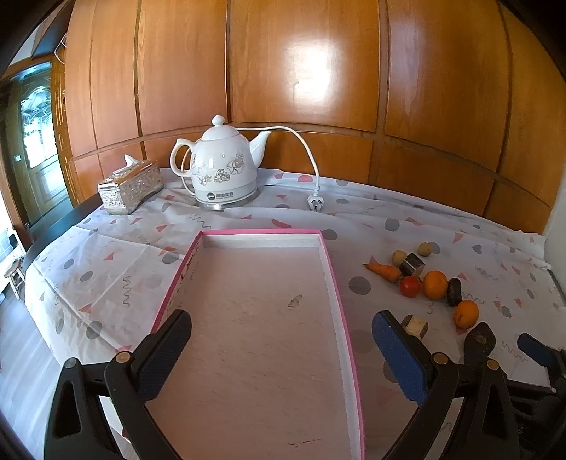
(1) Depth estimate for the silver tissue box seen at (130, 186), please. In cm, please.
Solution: 43.5 cm
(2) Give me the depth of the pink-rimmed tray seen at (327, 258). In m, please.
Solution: 0.262 m
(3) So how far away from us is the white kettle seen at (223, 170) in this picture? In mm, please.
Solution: 393 mm
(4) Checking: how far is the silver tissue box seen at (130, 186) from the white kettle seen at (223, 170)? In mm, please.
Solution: 270 mm
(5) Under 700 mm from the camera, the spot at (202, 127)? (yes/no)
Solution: yes
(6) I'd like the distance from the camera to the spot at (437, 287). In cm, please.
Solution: 23.3 cm
